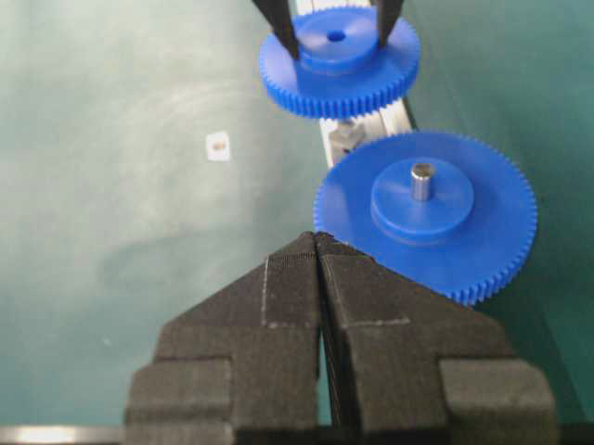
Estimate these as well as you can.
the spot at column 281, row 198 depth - 418 mm
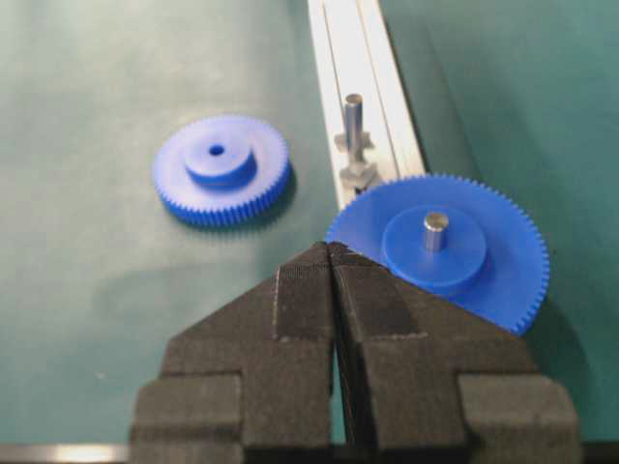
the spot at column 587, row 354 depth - 347 mm
